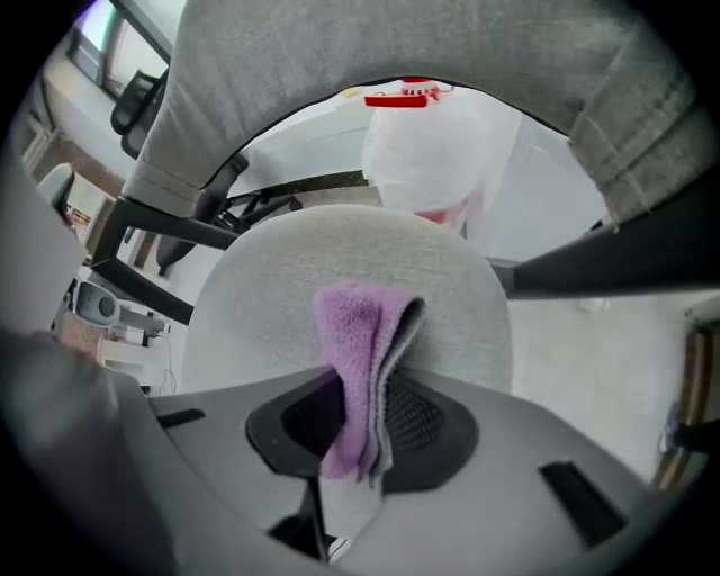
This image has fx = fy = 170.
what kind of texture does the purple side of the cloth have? it looks soft and fuzzy, like a plush towel.
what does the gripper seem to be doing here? it seems to be picking up or putting down a folded cloth over a chair.
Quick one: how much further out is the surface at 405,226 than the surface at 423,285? Depth difference is 0.026 m.
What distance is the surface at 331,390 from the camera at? Close to 0.084 m.
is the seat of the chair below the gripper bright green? no, the chair seat is light grey.
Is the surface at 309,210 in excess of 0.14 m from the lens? Yes
